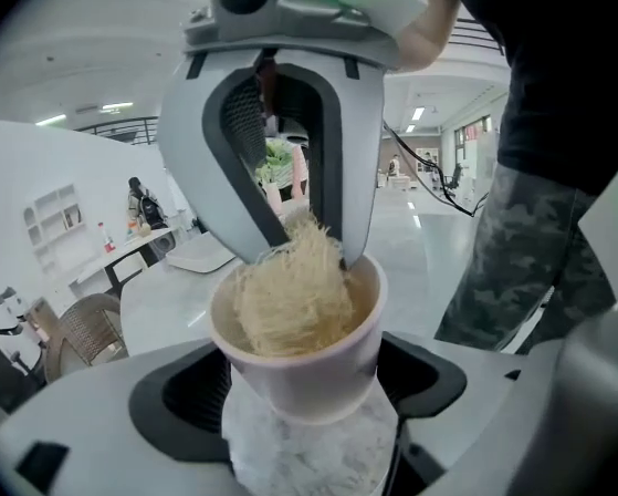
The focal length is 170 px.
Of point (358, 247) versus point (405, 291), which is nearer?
point (358, 247)

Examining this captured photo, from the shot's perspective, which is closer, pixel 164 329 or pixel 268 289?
pixel 268 289

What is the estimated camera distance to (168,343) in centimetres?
13.9

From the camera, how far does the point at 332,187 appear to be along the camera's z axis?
7.1 cm

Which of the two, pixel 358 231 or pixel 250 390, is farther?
pixel 250 390

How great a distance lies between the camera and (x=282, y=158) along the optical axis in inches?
24.24

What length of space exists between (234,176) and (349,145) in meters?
0.051

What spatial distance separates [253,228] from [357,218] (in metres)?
0.046

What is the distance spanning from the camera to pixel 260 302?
65 mm

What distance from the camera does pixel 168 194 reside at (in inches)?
99.62

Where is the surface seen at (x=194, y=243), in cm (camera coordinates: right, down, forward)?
(-34.3, -1.7, 43.9)

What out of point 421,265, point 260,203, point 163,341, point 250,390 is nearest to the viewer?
point 260,203

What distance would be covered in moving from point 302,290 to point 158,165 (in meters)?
3.895

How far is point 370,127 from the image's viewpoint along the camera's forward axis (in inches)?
2.63

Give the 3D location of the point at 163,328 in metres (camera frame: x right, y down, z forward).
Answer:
(-0.191, 0.104, 0.162)

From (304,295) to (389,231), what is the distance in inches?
12.92

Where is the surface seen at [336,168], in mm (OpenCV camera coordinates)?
(12, -35, 69)

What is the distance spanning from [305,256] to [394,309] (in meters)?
0.137

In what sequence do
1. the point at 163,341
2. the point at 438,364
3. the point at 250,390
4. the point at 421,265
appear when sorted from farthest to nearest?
the point at 421,265
the point at 163,341
the point at 250,390
the point at 438,364

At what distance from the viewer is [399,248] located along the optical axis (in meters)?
0.266

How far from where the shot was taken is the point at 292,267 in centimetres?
6.4

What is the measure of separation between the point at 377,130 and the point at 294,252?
7.0cm

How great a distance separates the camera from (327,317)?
6.5cm
